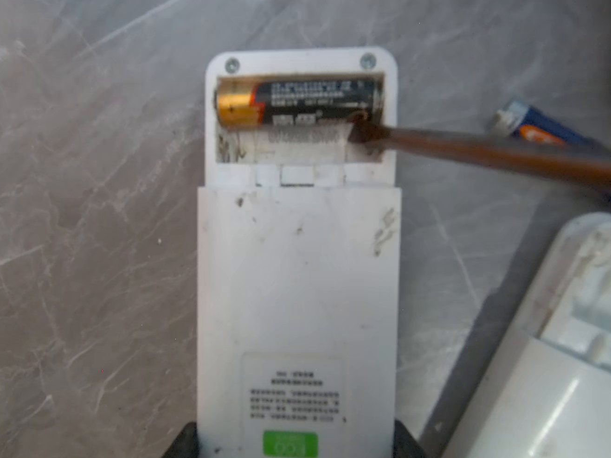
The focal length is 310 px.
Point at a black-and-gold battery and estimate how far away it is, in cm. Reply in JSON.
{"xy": [254, 102], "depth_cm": 8.5}
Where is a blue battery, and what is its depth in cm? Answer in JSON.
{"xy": [519, 121], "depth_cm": 8.3}
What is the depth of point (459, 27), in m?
0.092
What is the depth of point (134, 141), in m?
0.126
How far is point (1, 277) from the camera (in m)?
0.155
